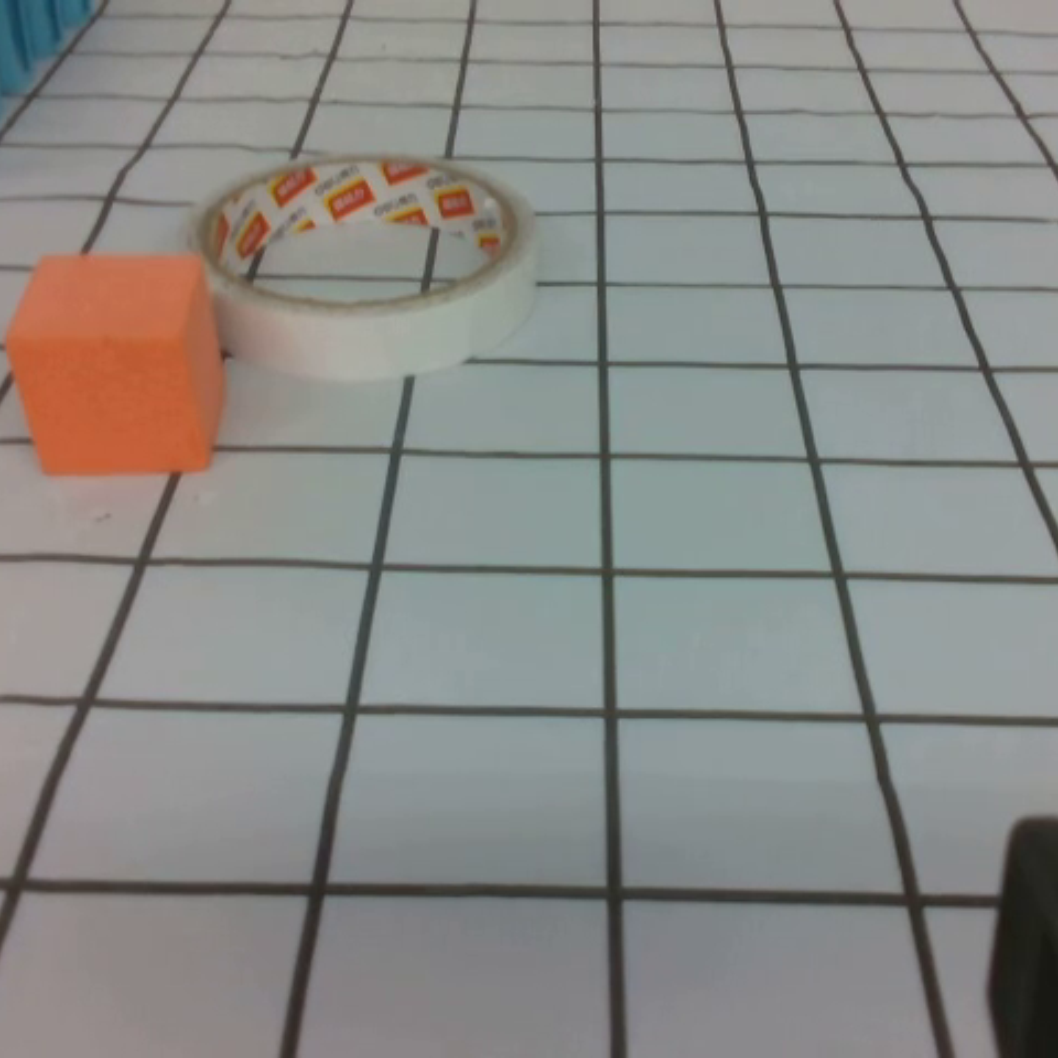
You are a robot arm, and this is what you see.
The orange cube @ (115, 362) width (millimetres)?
45

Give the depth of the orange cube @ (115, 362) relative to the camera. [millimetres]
266

